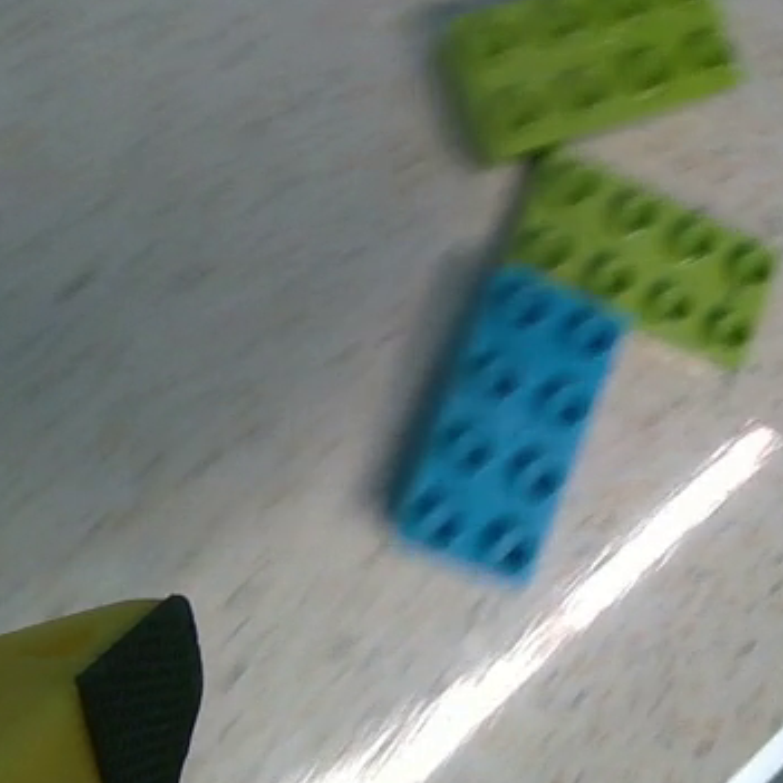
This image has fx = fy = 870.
Suppose the light blue brick @ (514, 418) gets flicked horizontally so it leaves the picture as soon as possible. Does it go left or right?
right

To widen the gap between the lime brick @ (648, 262) and the light blue brick @ (514, 418) by nudging only the light blue brick @ (514, 418), which side of the light blue brick @ (514, 418) do you touch, left or right, in the camera's view?
right

If the image were displayed upside down on a monitor, which of the lime brick @ (648, 262) or the light blue brick @ (514, 418) would a viewer see further down the screen?
the lime brick

